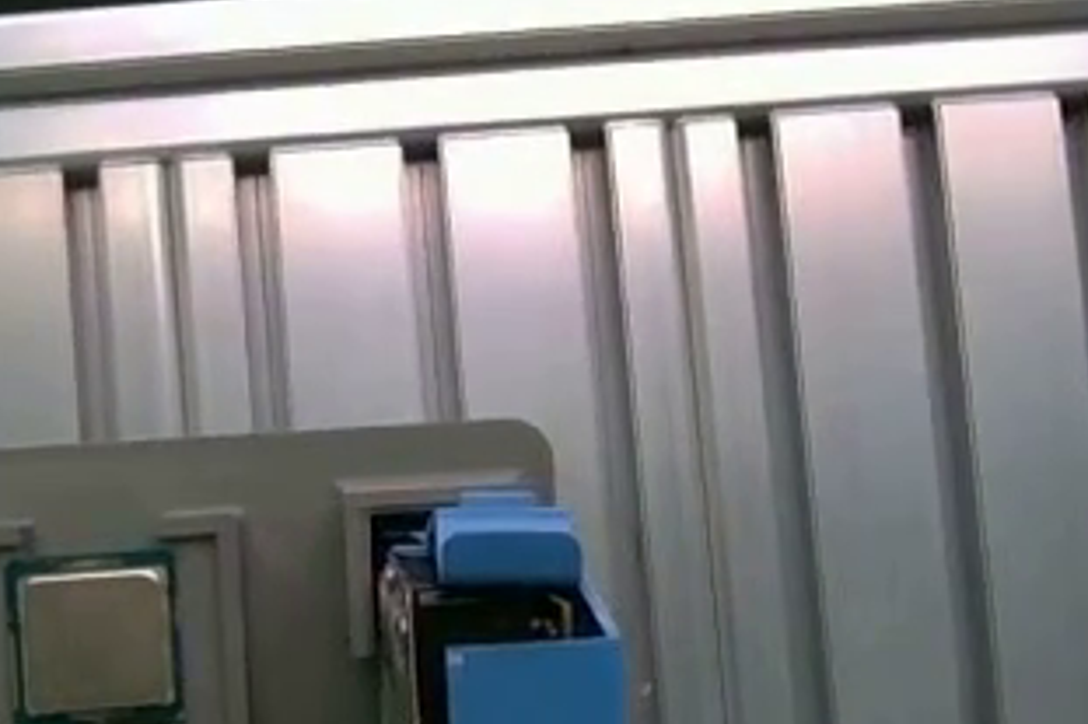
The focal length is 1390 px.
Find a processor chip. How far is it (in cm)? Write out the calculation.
Location: (89, 617)
Endpoints: (15, 646), (172, 636)
Size in pixels = sqrt((172 - 15)^2 + (646 - 636)^2) = 157 px
Physical size ≈ 3.3 cm
Distance = focal length * physical size / size in pixels = 1390 * 3.3 / 157 = 29.2 cm
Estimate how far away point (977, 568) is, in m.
0.324
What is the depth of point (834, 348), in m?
0.324
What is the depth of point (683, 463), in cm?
32.1
